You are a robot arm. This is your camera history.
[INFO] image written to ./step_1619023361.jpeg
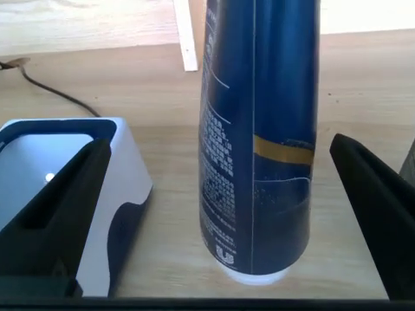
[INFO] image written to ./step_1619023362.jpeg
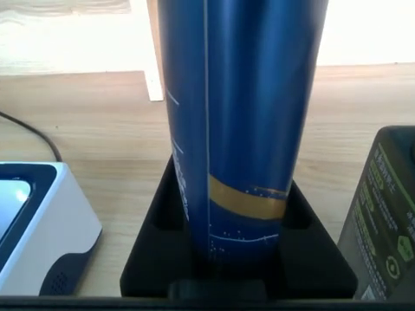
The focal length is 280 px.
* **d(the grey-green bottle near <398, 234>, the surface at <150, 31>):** 27.5 centimetres
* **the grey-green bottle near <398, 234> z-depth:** 9.7 centimetres
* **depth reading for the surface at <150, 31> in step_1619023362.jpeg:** 28.8 centimetres
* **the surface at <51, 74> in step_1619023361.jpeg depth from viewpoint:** 40.8 centimetres
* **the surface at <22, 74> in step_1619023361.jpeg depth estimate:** 42.1 centimetres
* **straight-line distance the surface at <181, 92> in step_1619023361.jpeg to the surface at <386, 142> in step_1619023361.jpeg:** 20.0 centimetres
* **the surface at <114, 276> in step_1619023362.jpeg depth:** 17.8 centimetres
